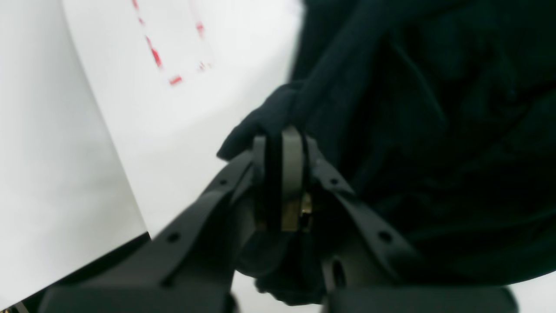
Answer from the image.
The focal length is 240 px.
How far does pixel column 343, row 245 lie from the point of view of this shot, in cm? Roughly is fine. About 7 centimetres
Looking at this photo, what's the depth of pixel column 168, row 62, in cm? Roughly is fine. About 29 centimetres
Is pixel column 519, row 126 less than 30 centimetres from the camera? Yes
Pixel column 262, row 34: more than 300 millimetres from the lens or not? No
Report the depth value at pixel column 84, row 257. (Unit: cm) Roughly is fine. About 48 centimetres
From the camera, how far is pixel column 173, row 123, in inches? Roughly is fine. About 12 inches
